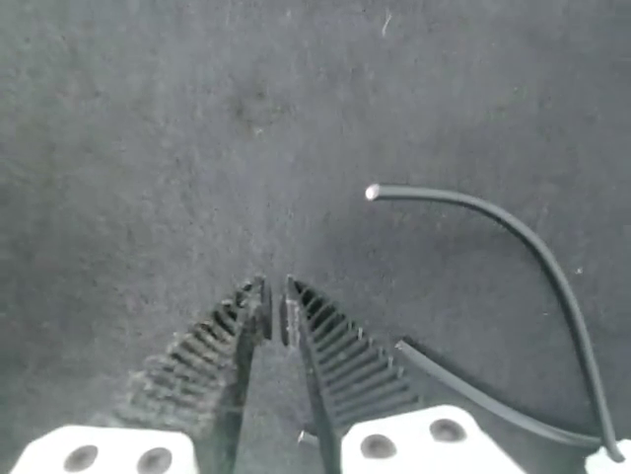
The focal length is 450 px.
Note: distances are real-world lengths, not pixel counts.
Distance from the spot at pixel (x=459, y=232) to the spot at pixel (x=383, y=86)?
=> Approximately 5.4 cm.
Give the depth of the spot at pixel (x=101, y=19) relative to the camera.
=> Approximately 14.3 cm.
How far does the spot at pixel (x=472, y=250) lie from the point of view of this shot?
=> Approximately 14.9 cm.
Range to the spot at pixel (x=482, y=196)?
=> Approximately 14.7 cm.
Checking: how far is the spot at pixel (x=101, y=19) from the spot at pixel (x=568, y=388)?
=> Approximately 19.7 cm.
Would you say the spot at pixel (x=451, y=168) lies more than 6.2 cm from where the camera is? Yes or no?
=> Yes.
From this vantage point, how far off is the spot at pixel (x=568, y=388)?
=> Approximately 15.3 cm.
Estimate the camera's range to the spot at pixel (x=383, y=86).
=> Approximately 14.4 cm.
